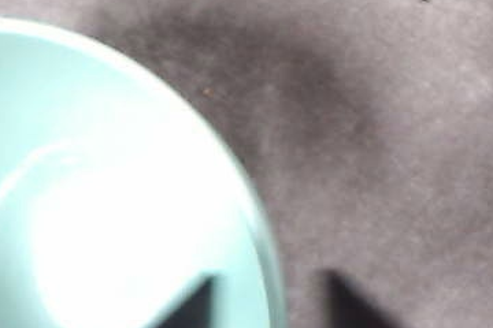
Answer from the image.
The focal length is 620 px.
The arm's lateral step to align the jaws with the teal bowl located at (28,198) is 7cm to the left.
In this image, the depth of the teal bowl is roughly 17cm.
